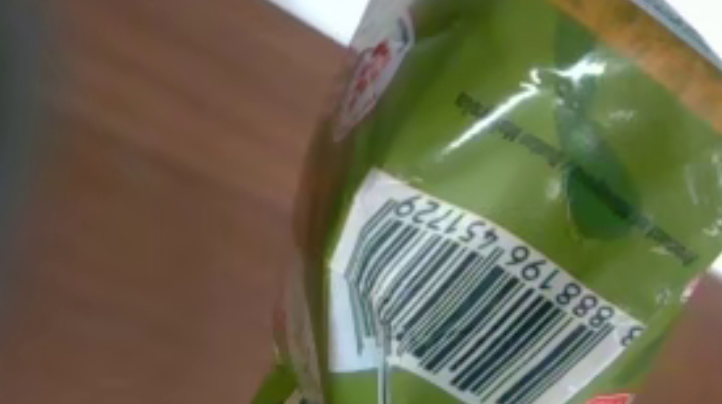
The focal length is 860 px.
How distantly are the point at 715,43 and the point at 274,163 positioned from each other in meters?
0.325

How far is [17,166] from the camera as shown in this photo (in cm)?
49.4

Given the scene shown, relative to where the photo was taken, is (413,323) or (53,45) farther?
(53,45)

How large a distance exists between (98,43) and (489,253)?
0.497 m

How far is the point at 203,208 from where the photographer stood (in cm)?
56.3

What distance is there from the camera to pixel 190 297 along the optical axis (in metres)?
0.542

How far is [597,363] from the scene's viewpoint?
0.100 m

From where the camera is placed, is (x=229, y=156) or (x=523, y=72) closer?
(x=523, y=72)

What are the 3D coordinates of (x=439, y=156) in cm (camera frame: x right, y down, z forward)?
(0.8, -0.5, 9.0)

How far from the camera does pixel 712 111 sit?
0.304 feet

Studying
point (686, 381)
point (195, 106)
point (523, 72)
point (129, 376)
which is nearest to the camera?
point (523, 72)

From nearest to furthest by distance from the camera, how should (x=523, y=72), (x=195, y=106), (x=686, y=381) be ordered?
(x=523, y=72) → (x=195, y=106) → (x=686, y=381)

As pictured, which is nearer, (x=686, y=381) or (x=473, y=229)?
(x=473, y=229)

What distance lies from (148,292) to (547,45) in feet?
1.534

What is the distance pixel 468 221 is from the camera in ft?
0.302

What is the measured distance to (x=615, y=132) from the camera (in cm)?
9.1

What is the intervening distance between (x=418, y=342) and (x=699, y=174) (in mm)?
36

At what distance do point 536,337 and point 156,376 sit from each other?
452mm

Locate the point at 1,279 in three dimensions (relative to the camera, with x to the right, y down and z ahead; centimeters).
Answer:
(-19.8, 4.2, 47.4)

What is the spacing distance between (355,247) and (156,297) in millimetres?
457

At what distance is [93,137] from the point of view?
1.728 feet

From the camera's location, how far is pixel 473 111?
0.089 metres

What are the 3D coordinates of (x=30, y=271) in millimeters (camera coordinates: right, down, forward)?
(-186, 39, 485)
